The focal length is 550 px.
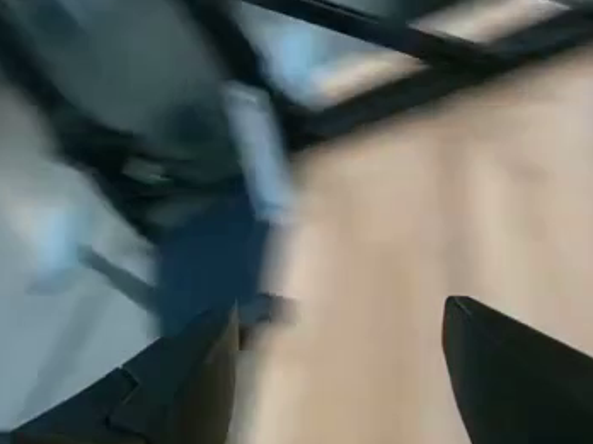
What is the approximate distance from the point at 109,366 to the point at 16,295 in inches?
43.14

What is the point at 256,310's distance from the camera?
49.2 cm

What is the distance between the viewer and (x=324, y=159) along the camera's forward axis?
2.043 feet

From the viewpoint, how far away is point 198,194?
2.346 feet

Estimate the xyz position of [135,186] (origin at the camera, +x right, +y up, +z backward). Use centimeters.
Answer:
(-21.8, 4.8, -74.2)

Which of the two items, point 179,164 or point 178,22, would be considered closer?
point 178,22

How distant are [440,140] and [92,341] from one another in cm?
198.2

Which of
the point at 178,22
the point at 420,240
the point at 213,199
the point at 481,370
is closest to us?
the point at 481,370

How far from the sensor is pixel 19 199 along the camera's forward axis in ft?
11.823

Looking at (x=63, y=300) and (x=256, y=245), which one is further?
(x=63, y=300)

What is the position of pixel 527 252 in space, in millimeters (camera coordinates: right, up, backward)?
(163, -22, -393)

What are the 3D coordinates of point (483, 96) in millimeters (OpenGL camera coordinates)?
(184, 125, -549)

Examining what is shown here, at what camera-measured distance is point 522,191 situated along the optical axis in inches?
17.14

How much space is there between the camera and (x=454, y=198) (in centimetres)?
47.1

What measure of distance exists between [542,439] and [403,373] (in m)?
0.317

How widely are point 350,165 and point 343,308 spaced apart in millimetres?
190

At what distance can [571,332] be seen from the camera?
33.6 centimetres

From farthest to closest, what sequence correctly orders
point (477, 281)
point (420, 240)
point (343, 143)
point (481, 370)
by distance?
point (343, 143)
point (420, 240)
point (477, 281)
point (481, 370)

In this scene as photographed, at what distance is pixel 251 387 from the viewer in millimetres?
440

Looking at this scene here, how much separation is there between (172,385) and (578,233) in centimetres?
37.9

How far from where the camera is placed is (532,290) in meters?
0.371

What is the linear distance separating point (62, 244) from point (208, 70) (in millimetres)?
539

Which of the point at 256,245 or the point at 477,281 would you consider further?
the point at 256,245
